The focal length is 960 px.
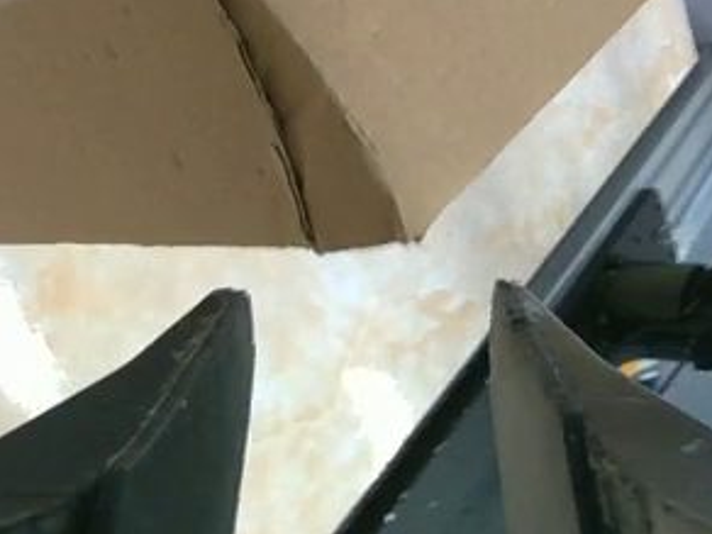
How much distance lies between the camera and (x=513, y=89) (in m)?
0.19

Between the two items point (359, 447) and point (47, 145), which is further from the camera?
point (359, 447)

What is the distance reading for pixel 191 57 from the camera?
0.17 metres

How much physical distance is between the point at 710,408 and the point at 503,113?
63.9 centimetres

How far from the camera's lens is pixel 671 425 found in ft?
0.30

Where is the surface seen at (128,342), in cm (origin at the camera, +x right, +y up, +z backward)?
(-8.5, -2.8, -35.8)

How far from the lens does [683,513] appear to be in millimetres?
65

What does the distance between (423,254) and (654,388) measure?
274mm

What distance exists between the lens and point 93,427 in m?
0.09

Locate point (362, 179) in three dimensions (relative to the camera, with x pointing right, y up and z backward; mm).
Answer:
(1, 15, -162)

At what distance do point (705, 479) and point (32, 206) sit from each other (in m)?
0.20

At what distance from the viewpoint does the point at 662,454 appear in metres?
0.08

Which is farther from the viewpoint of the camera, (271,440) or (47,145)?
(271,440)

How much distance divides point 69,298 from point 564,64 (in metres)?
0.21

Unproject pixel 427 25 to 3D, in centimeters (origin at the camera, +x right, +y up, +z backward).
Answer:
(1.4, 4.6, -17.6)

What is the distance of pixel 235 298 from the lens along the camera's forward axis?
0.14m

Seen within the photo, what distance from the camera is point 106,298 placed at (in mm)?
350

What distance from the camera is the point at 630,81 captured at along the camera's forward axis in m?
0.66

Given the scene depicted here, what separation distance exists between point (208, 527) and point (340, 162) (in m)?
0.07

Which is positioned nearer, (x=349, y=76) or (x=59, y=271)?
(x=349, y=76)

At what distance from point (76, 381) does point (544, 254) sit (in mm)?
324

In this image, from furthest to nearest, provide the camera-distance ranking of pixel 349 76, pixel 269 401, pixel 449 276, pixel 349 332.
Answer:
pixel 449 276, pixel 349 332, pixel 269 401, pixel 349 76

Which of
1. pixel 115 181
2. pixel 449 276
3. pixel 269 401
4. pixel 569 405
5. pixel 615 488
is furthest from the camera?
pixel 449 276
